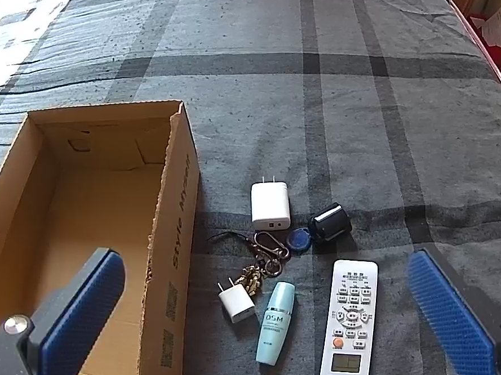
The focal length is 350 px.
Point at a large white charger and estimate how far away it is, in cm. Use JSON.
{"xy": [271, 206], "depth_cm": 38.4}
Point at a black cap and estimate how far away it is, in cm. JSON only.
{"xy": [331, 223], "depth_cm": 36.0}
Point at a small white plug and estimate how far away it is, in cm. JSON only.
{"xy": [237, 303], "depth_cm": 31.8}
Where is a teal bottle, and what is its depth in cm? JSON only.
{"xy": [275, 323], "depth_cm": 30.5}
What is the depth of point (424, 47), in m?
0.591
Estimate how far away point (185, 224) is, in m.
0.353
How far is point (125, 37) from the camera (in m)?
0.625
